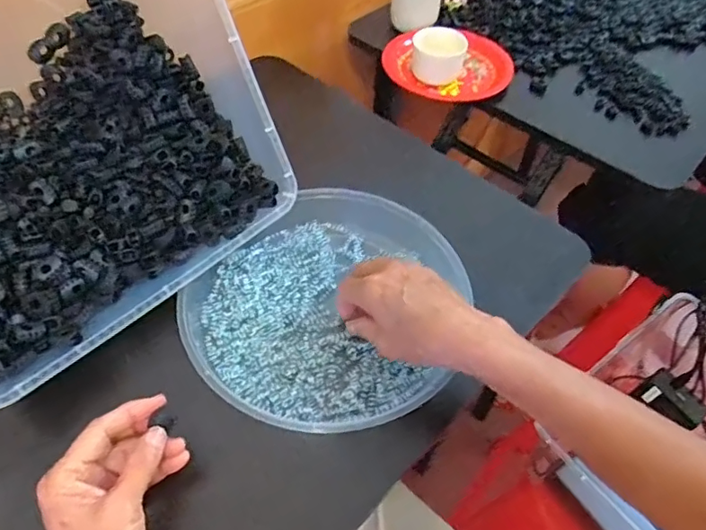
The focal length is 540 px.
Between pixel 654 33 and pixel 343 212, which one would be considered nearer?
pixel 343 212

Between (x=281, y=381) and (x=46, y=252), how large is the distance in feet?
0.674

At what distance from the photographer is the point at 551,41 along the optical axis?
75.5cm

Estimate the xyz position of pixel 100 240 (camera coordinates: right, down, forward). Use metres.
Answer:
(-0.203, -0.020, 0.431)

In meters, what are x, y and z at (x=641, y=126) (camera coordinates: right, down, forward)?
(0.354, -0.170, 0.660)

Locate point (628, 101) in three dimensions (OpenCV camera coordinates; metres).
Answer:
(0.349, -0.208, 0.681)

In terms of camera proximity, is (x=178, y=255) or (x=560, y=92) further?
(x=560, y=92)

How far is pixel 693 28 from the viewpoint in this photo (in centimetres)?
80.6

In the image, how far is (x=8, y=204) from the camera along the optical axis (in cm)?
41.3

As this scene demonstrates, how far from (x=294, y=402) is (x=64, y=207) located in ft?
0.787

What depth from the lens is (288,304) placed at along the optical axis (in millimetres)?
463

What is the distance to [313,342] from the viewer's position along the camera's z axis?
0.443 meters

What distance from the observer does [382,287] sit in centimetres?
38.9

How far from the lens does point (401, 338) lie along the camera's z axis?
0.385 metres

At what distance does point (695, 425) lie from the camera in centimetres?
64.6

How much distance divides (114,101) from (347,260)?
0.245m

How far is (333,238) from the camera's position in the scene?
517 millimetres

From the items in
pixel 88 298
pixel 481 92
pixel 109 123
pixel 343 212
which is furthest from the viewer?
pixel 481 92

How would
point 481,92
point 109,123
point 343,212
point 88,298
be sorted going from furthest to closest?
point 481,92 > point 343,212 > point 109,123 > point 88,298

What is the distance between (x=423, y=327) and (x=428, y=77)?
1.392 ft

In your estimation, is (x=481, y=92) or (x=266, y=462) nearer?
(x=266, y=462)

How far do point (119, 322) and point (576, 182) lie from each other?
0.720 m

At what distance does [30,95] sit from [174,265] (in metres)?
0.193
